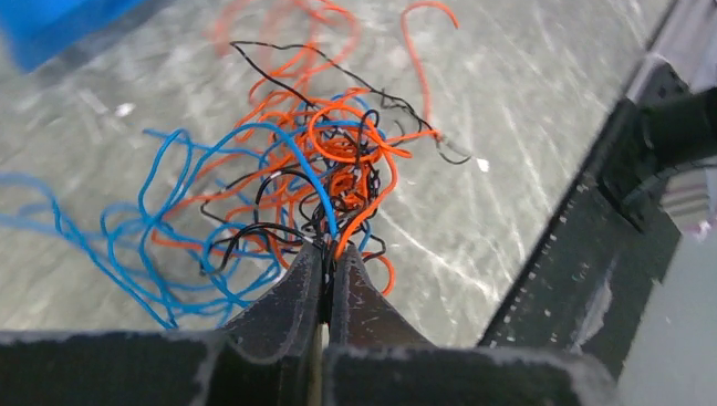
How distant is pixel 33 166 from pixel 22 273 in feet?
0.167

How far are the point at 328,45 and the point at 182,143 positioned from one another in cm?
12.0

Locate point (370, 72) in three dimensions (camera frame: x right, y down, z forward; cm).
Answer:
(0.8, -9.0, 32.9)

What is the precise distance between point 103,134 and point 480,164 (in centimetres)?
25.2

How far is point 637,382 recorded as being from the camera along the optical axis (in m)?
0.385

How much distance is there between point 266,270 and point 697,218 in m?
0.437

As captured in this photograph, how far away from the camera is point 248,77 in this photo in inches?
11.28

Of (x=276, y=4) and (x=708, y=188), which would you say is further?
(x=708, y=188)

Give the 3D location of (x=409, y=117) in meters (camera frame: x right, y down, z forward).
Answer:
(0.036, -0.060, 0.337)

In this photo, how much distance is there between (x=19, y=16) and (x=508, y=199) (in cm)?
31.5

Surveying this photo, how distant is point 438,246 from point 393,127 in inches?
3.41

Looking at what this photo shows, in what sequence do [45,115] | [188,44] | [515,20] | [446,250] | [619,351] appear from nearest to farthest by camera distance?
[45,115] < [188,44] < [446,250] < [619,351] < [515,20]

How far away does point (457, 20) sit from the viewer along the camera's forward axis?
0.380 metres

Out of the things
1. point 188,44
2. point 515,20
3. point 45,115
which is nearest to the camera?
point 45,115

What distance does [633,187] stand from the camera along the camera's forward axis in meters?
0.425

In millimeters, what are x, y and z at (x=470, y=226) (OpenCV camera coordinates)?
(80, 17, 343)

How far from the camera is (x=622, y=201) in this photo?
1.361ft

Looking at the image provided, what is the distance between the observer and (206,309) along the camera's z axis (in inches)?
9.79

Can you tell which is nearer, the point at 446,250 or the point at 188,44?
the point at 188,44

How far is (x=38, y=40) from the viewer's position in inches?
7.67

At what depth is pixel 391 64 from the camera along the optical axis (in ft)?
1.113

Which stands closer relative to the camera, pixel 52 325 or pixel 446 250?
pixel 52 325

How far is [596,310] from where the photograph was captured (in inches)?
14.94
